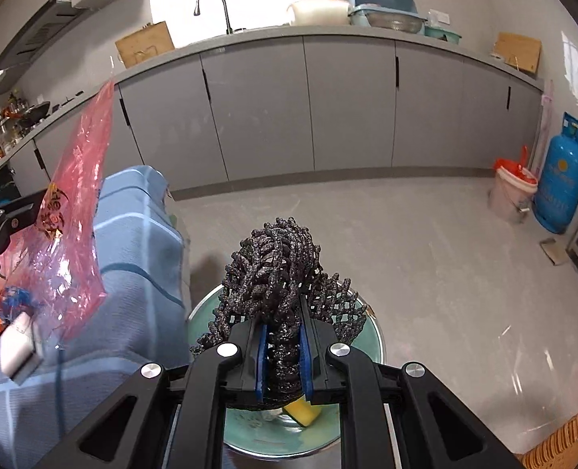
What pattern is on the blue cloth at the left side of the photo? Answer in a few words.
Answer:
Stripes in shades of blue
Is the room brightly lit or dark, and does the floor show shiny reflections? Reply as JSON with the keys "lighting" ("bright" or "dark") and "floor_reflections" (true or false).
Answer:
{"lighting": "bright", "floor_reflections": true}
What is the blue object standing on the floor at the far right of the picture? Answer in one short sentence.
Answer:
It is a blue gas cylinder.
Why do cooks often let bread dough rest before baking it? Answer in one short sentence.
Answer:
Resting gives the yeast time to make gas, so the dough rises and the bread turns out lighter.
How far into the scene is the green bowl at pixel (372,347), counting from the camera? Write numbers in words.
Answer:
two hundred twenty-two millimetres
